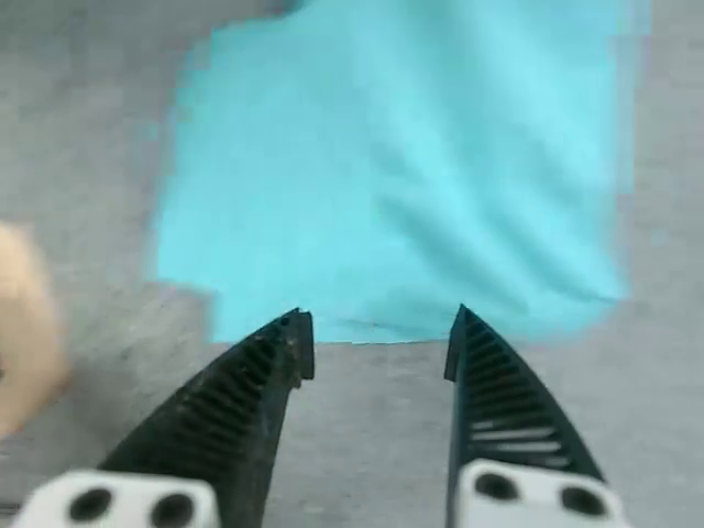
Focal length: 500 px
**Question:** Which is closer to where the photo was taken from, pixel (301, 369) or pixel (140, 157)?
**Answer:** Pixel (301, 369).

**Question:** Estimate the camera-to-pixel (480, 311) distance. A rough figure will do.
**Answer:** About 0.25 m.

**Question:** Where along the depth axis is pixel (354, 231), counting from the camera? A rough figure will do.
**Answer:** About 0.22 m.

